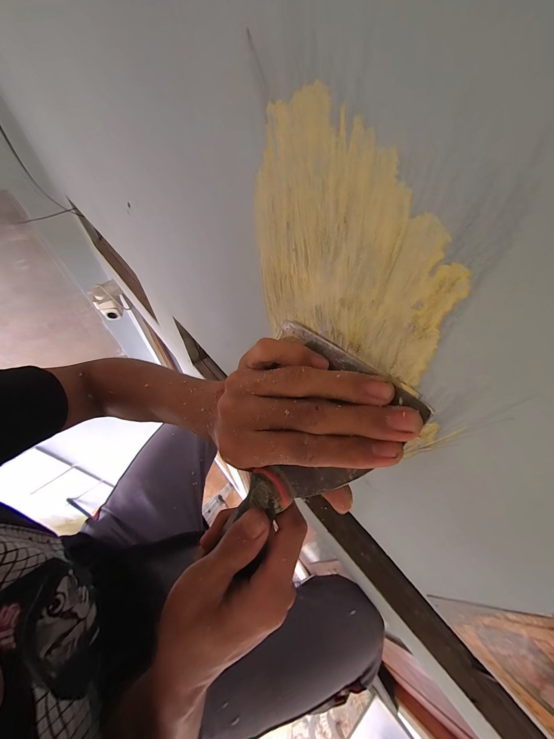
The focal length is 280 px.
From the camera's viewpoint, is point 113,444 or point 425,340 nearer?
point 425,340

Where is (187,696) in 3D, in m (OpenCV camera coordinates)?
(-0.054, 0.198, 0.169)

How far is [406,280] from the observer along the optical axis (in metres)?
0.102

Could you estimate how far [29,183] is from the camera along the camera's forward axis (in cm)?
68.4

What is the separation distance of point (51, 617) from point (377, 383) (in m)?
0.383

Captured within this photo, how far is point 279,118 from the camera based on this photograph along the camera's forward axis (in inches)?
4.17

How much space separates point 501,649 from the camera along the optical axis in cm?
19.2

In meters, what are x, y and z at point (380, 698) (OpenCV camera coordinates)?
(0.572, 1.815, 1.534)

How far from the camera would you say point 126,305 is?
101.7 cm

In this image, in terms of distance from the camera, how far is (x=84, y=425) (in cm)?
156.3

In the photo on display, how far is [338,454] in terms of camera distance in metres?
0.138

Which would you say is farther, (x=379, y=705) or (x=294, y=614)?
(x=379, y=705)

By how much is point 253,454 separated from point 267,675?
47.3 centimetres

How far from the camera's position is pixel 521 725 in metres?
0.301

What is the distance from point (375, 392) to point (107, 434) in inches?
74.66

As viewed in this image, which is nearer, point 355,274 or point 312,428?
point 355,274

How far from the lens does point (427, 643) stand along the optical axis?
0.365 m

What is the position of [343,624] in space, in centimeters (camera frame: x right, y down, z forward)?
(10.6, 40.7, 44.4)

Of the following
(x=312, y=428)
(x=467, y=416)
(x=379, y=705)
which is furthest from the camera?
(x=379, y=705)

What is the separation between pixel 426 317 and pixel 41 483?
2133 mm

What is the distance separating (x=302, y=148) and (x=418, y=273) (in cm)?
6.5

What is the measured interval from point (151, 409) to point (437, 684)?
53.25 inches

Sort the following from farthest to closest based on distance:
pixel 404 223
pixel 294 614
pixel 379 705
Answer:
pixel 379 705 → pixel 294 614 → pixel 404 223
